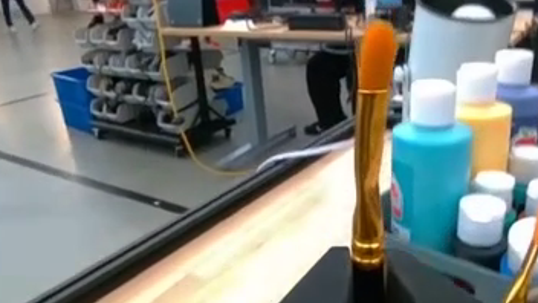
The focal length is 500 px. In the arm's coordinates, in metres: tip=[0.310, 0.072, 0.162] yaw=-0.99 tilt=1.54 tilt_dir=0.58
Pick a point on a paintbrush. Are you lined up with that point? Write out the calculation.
Paintbrush: pixel (369, 138)
Where the gripper would land if it went straight down: (369, 274)
Error right in the picture ≈ -0.001 m
Error up in the picture ≈ 0.000 m
Picture right, in the arm's axes = (cos(yaw), sin(yaw)) = (cos(-0.99), sin(-0.99)) = (0.549, -0.836)
Picture up, in the arm's axes = (-sin(yaw), cos(yaw)) = (0.836, 0.549)
Move = error right × picture right + error up × picture up = -0.001 × (0.549, -0.836) + 0.000 × (0.836, 0.549) = (-0.001, 0.001) m
Goal = tip + move = (0.310, 0.072) + (-0.001, 0.001) = (0.309, 0.073) m
Length of the move = √((-0.001)² + 0.001²) = 0.001 m
Lined up (within 0.02 m)? 0.001 < 0.02, so yes
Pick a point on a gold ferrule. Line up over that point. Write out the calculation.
Gold ferrule: pixel (367, 222)
Where the gripper would land if it went straight down: (369, 274)
Error right in the picture ≈ -0.001 m
Error up in the picture ≈ -0.005 m (measured in the arm's xy plane; from this camera angle, the point appears above the landing spot)
Picture right, in the arm's axes = (cos(yaw), sin(yaw)) = (cos(-0.99), sin(-0.99)) = (0.549, -0.836)
Picture up, in the arm's axes = (-sin(yaw), cos(yaw)) = (0.836, 0.549)
Move = error right × picture right + error up × picture up = -0.001 × (0.549, -0.836) + (-0.005) × (0.836, 0.549) = (-0.005, -0.002) m
Goal = tip + move = (0.310, 0.072) + (-0.005, -0.002) = (0.305, 0.070) m
Length of the move = √((-0.005)² + (-0.002)²) = 0.005 m
Lined up already (within 0.02 m)? 0.005 < 0.02, so yes
